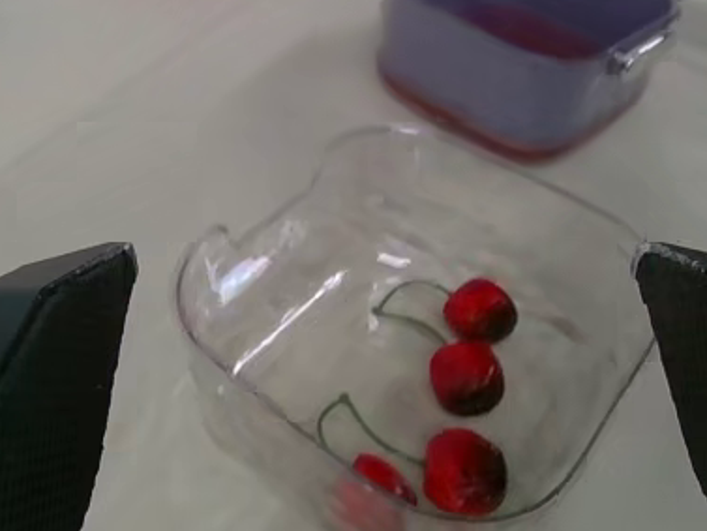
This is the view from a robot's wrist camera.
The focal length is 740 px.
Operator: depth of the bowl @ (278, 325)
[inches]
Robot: 13.0 inches, roughly.
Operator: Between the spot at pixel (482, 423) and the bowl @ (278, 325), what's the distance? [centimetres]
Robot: About 9.6 centimetres, straight-line.
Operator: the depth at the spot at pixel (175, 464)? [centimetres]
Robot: Roughly 27.9 centimetres.
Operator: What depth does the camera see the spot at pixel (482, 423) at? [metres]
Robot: Roughly 0.303 metres.
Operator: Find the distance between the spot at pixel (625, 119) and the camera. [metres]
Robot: 0.471 metres from the camera.
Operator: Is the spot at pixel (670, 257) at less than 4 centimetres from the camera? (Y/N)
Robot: N
